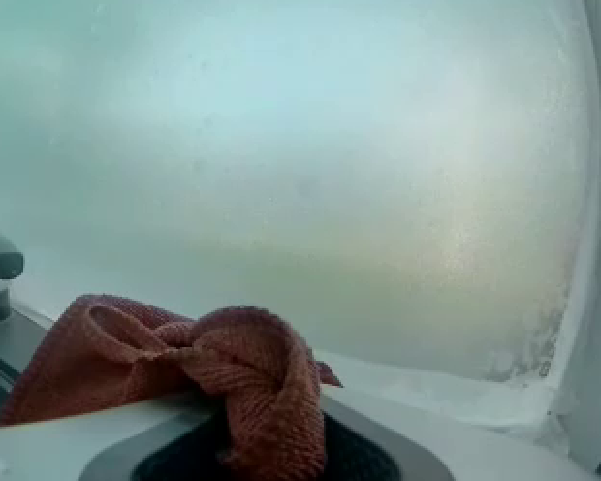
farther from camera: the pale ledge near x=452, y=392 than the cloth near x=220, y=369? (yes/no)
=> yes
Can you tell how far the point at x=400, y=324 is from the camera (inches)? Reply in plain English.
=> Seen from the camera, the point at x=400, y=324 lies at a depth of 4.8in.
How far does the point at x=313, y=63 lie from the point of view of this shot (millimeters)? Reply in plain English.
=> The distance between the lens and the point at x=313, y=63 is 121mm.
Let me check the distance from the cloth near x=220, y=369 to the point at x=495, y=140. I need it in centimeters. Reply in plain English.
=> Going straight from the cloth near x=220, y=369 to the point at x=495, y=140 covers 13.7cm.
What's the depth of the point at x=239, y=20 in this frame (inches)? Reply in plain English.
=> The estimated depth of the point at x=239, y=20 from the camera is 4.9in.
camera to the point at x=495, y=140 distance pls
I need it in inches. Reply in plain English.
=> Seen from the camera, the point at x=495, y=140 lies at a depth of 4.4in.
